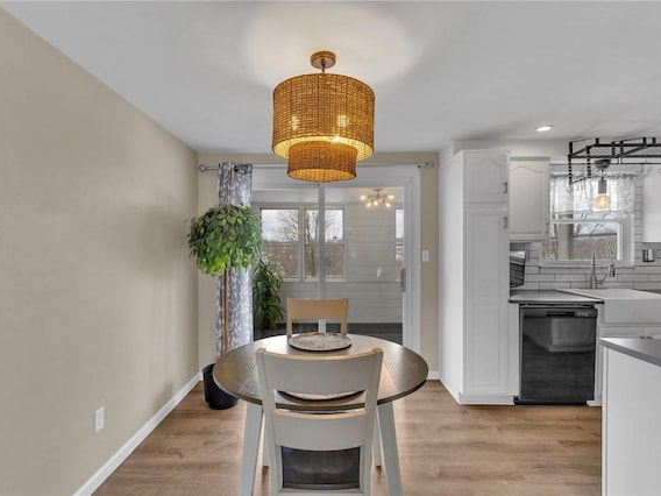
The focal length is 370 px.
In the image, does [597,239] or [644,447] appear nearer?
[644,447]

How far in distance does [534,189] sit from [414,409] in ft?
7.22

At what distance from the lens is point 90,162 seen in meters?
2.03

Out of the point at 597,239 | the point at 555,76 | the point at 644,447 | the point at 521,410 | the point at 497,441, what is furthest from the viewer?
the point at 597,239

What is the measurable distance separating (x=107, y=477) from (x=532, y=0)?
3196 mm

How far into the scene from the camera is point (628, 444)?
156 cm

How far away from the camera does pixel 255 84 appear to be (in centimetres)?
217

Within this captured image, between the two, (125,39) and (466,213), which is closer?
(125,39)

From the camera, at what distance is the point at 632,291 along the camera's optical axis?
367 cm

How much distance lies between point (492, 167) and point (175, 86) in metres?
2.53

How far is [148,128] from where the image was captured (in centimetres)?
271

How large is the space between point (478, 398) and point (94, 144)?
342cm

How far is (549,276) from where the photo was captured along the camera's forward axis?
12.6ft

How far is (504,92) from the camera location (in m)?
2.35

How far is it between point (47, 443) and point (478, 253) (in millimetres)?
3108

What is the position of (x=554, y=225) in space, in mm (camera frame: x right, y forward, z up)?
(2297, 3880, 232)

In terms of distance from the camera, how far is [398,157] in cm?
382

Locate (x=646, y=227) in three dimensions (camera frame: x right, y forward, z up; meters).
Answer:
(3.14, 3.79, 0.20)

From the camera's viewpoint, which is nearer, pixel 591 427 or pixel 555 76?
pixel 555 76

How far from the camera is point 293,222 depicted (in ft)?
13.0

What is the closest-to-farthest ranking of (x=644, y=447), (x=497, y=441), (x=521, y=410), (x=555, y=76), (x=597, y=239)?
(x=644, y=447)
(x=555, y=76)
(x=497, y=441)
(x=521, y=410)
(x=597, y=239)

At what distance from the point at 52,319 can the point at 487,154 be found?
3230 millimetres

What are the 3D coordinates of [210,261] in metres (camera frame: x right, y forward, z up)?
(-0.99, 3.01, -0.11)
